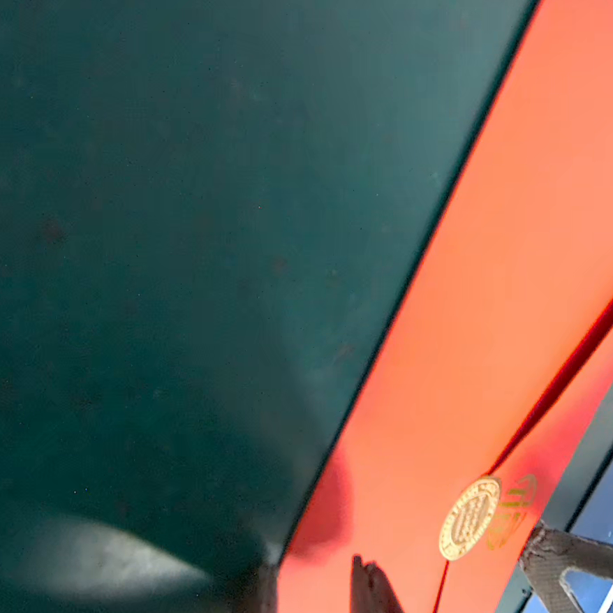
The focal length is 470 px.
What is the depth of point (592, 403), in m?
0.155
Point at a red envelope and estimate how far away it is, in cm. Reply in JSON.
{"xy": [574, 209], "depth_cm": 11.2}
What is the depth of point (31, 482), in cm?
6.2
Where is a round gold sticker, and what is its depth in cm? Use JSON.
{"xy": [468, 520], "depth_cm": 13.3}
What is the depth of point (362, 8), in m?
0.066
